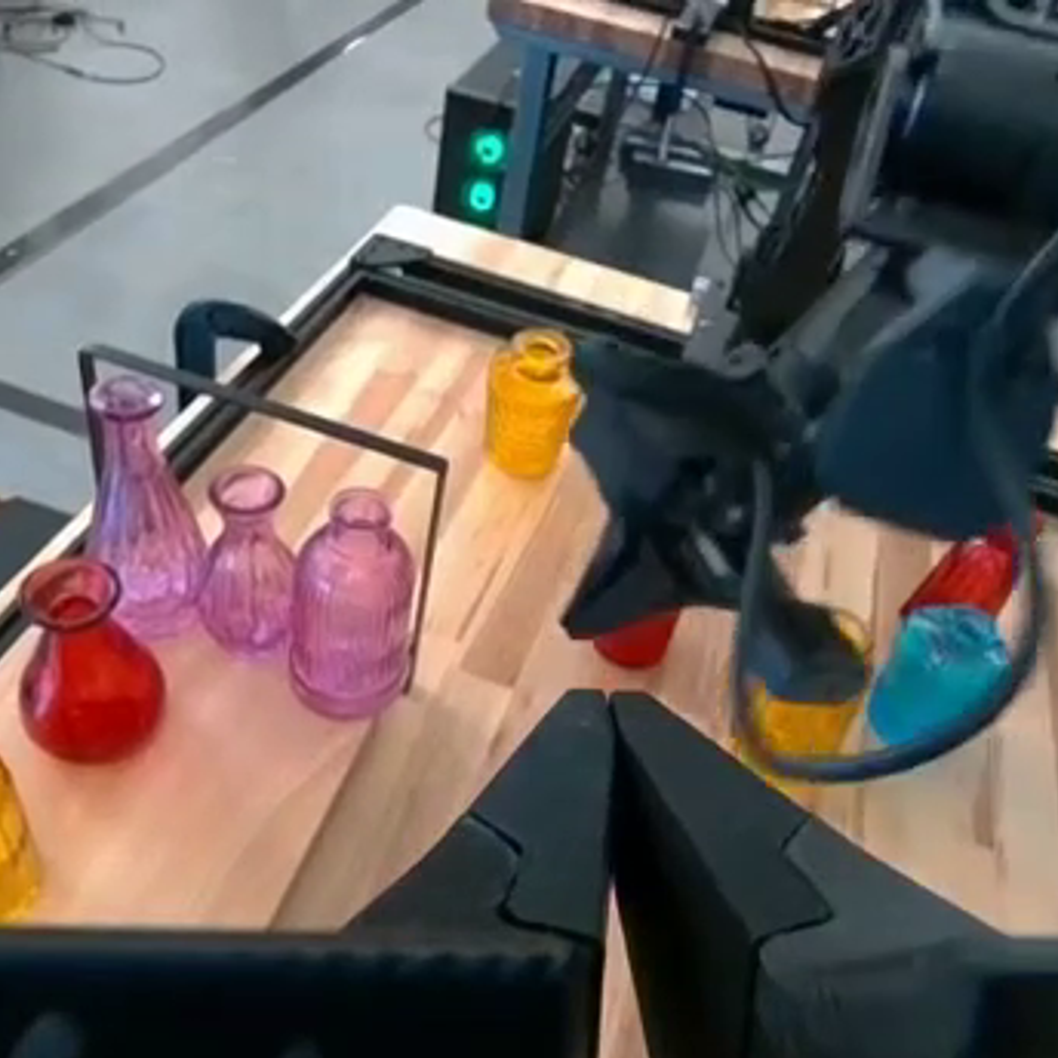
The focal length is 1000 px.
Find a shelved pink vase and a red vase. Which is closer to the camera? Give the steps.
Shelved pink vase: at (250, 564), depth ≈ 51.3 cm
Red vase: at (93, 681), depth ≈ 46.5 cm
Depths: 46.5 < 51.3
Closer: red vase
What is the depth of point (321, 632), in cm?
50.6
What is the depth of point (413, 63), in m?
3.687
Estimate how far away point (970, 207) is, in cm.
31.5
